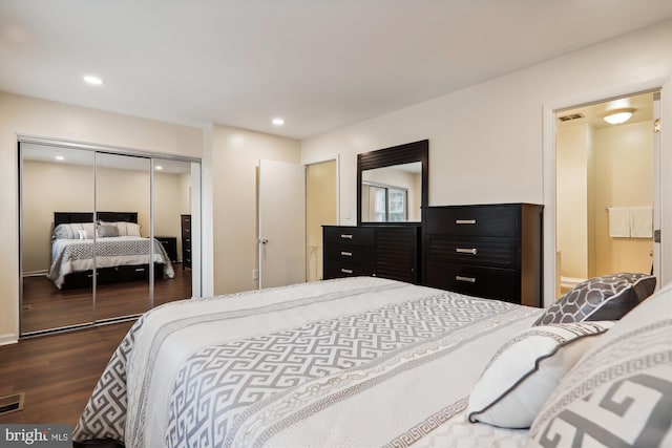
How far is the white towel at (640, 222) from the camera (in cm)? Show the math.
Edges: (641, 206), (641, 238)
Physical size ≈ 38.7 cm
Apparent size = 238 − 206 = 32 px
Focal length ≈ 330 px
Depth = focal length × physical size ÷ apparent size = 330 × 38.7 ÷ 32 = 399.1 cm
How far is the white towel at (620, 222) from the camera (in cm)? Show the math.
Edges: (618, 207), (618, 238)
Physical size ≈ 39.2 cm
Apparent size = 238 − 207 = 31 px
Depth = focal length × physical size ÷ apparent size = 330 × 39.2 ÷ 31 = 417.3 cm
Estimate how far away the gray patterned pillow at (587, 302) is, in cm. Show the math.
Edges: (533, 325), (656, 278)
Physical size ≈ 39.1 cm
Apparent size = √((656 − 533)² + (325 − 278)²) = 132 px
Depth = focal length × physical size ÷ apparent size = 330 × 39.1 ÷ 132 = 97.8 cm
